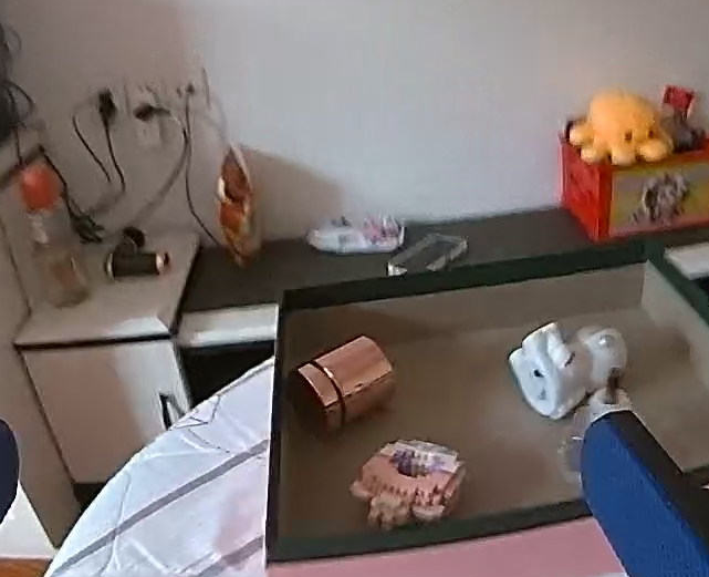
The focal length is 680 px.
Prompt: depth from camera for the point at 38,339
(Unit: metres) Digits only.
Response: 1.096

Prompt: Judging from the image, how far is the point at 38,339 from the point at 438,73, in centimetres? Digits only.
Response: 91.1

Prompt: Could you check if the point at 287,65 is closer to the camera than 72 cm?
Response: no

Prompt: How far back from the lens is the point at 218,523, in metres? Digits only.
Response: 0.352

